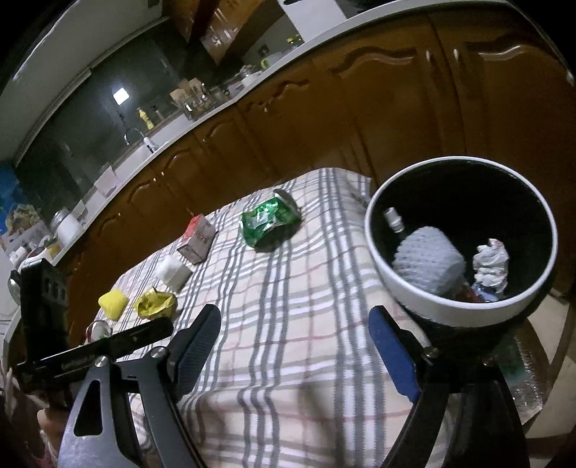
[request] How far from the camera would you say point <303, 249> is?
[reply] ~0.260 m.
[request] Which has the larger depth value, point <297, 165> or point <242, 167>?
[reply] Point <242, 167>.
[request] Along the viewing direction, how far away is point <264, 352>?
[reply] ~0.178 m.
[request] Point <203, 353> is how far from the camera?
[reply] ~0.088 m.
[request] Say whether point <361, 112> is located less than 0.3 m from the camera that shot this.
[reply] No.
